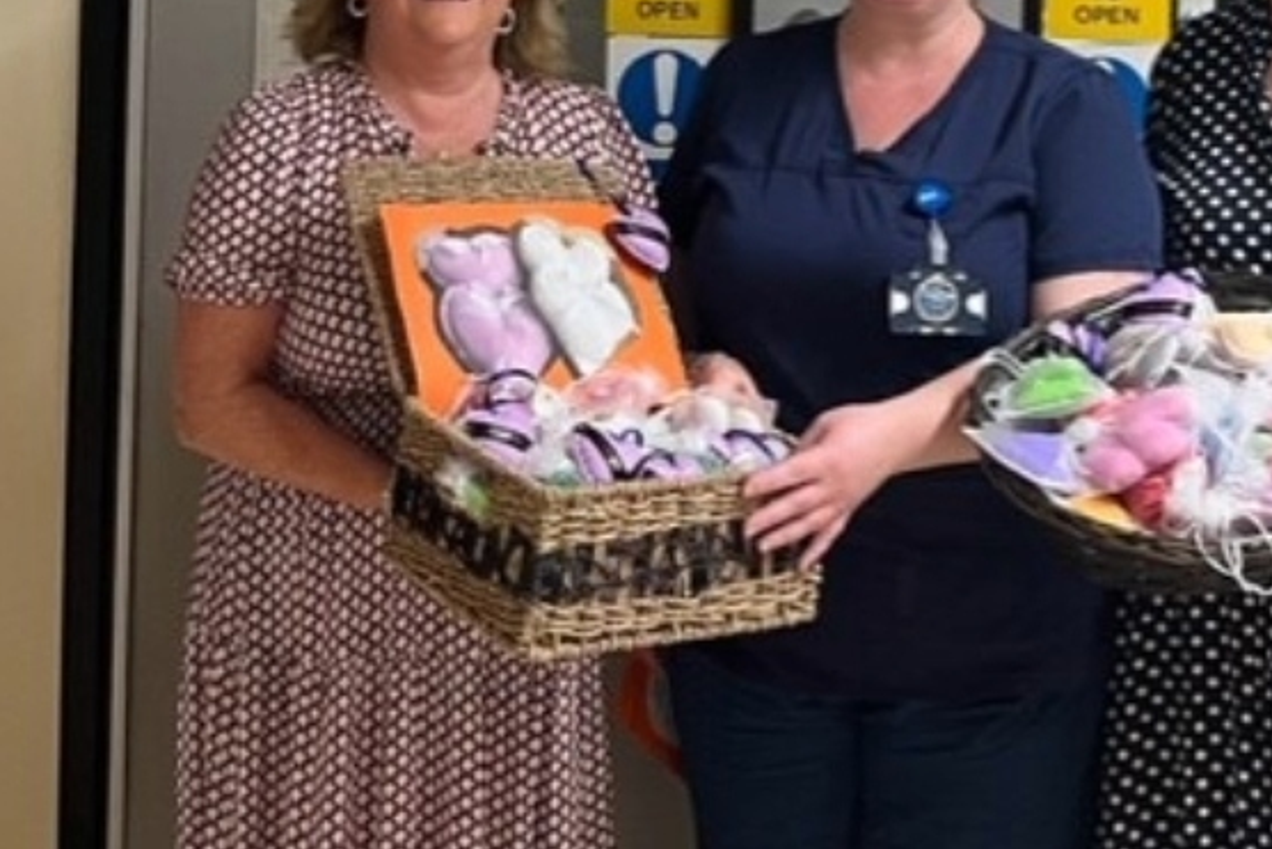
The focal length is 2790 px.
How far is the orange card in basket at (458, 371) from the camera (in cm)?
223.0
